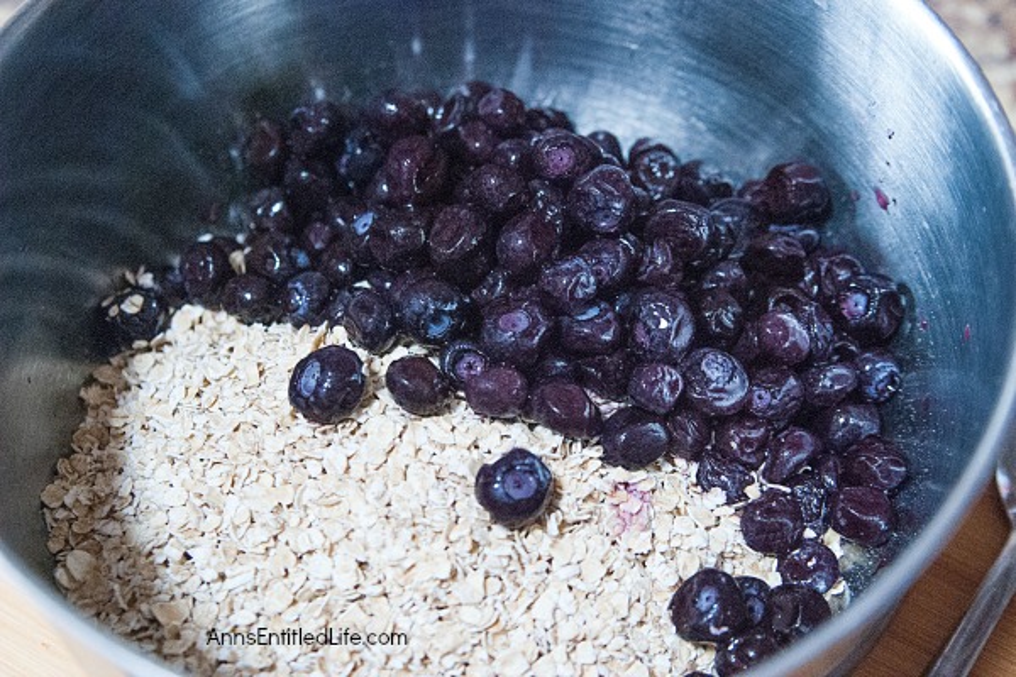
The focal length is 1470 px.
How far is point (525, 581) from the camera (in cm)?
27.4
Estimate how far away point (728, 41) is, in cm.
32.0
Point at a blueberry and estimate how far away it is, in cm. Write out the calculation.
Position in the image: (515, 488)
Edges: (483, 506), (549, 469)
Size in the image = √((549 - 483)² + (506 - 469)²) = 76 px
True size ≈ 1.4 cm
Distance = focal length · true size / size in the image = 1470 · 1.4 / 76 = 27.1 cm
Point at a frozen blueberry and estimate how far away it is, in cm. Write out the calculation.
Position in the image: (327, 385)
Edges: (300, 412), (356, 354)
Size in the image = √((356 - 300)² + (412 - 354)²) = 81 px
True size ≈ 1.6 cm
Distance = focal length · true size / size in the image = 1470 · 1.6 / 81 = 29.0 cm
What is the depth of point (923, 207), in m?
0.293
